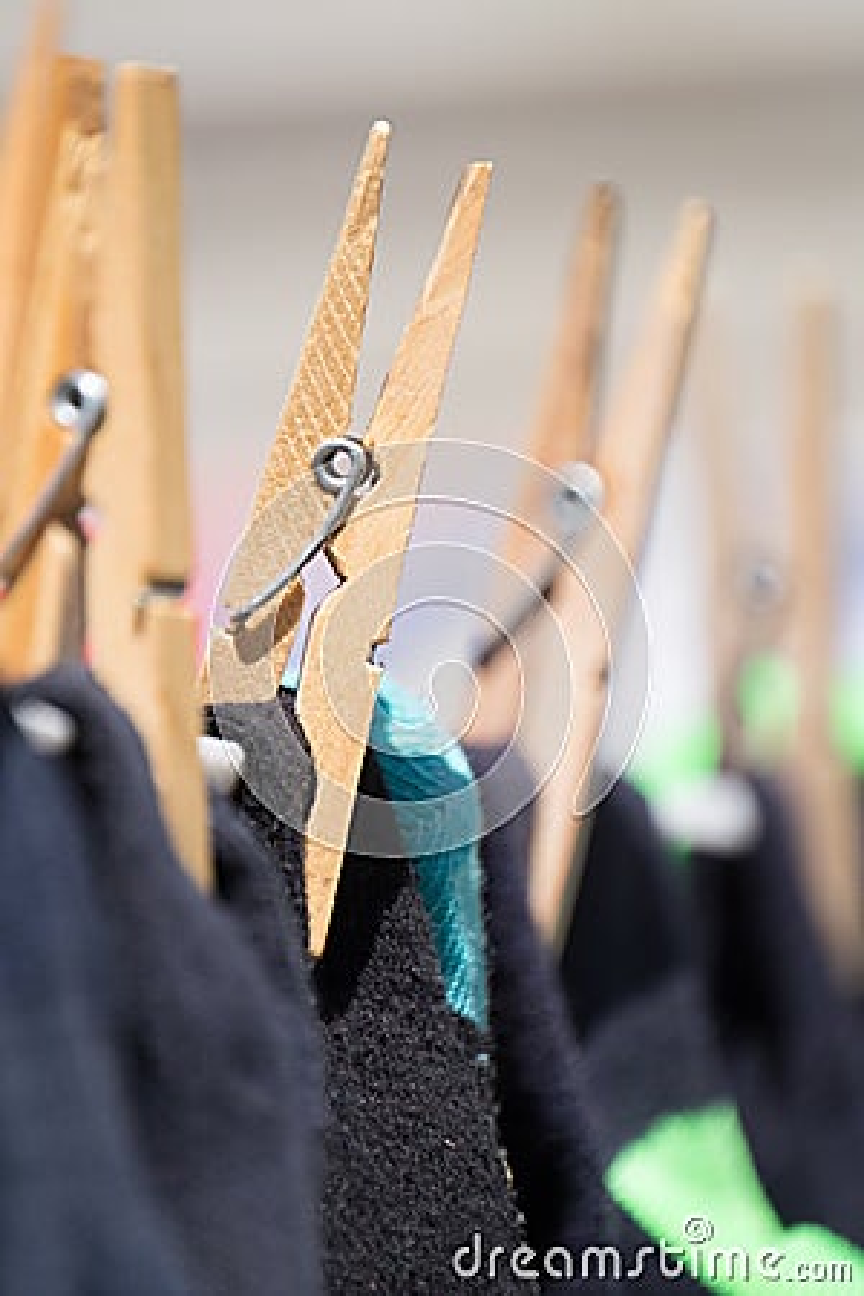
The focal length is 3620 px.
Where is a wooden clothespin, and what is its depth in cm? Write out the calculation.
Location: (145, 459)
Edge pixels: (133, 67), (203, 885)
Size in pixels = √((203 − 133)² + (885 − 67)²) = 821 px
Actual size ≈ 6.6 cm
Distance from the camera = focal length × actual size / size in pixels = 3620 × 6.6 / 821 = 29.1 cm
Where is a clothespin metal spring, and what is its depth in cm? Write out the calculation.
Location: (338, 482)
Edge pixels: (234, 632), (361, 442)
Size in pixels = √((361 − 234)² + (632 − 442)²) = 229 px
Actual size ≈ 2.0 cm
Distance from the camera = focal length × actual size / size in pixels = 3620 × 2.0 / 229 = 31.6 cm
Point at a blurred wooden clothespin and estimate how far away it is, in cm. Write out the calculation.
Location: (597, 540)
Edge pixels: (540, 925), (689, 205)
Size in pixels = √((689 − 540)² + (925 − 205)²) = 735 px
Actual size ≈ 7.6 cm
Distance from the camera = focal length × actual size / size in pixels = 3620 × 7.6 / 735 = 37.4 cm
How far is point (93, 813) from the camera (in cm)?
27.6
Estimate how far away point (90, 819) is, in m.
0.275
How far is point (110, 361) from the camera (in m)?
0.293
